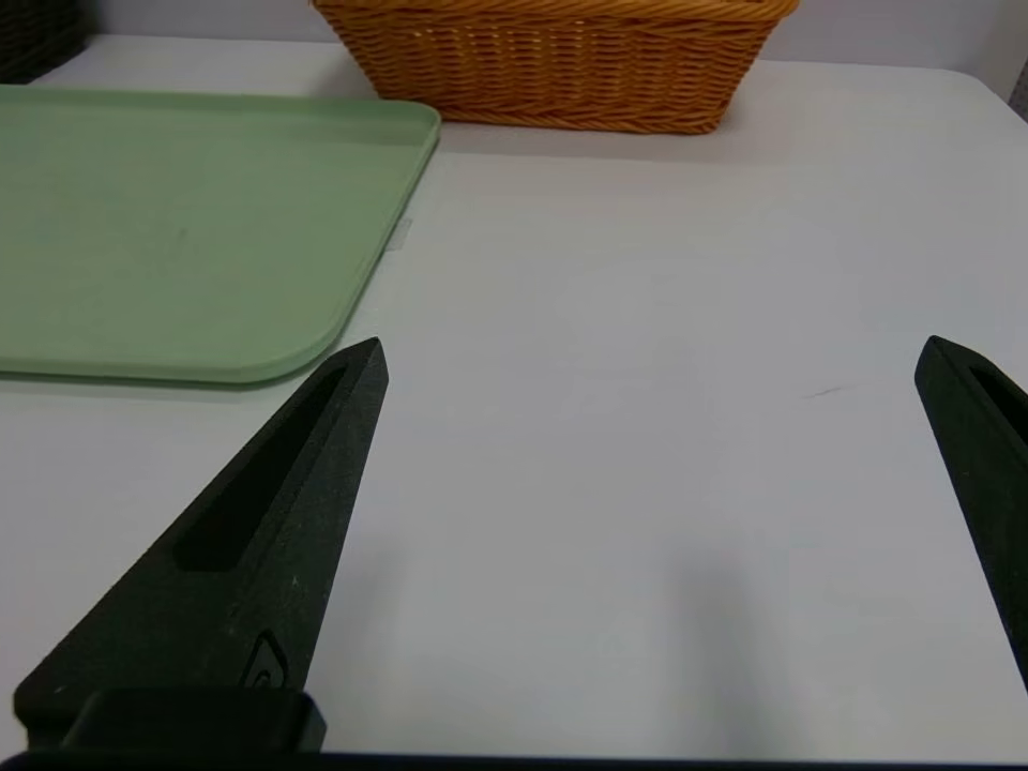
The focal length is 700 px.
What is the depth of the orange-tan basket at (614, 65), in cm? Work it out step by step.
Real size ≈ 23.7 cm
Opposite edges: (362, 66), (749, 66)
Apparent size = 749 − 362 = 387 px
Distance from the camera = focal length × real size ÷ apparent size = 700 × 23.7 ÷ 387 = 42.9 cm
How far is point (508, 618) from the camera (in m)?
0.201
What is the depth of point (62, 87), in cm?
48.9
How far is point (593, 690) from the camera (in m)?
0.185
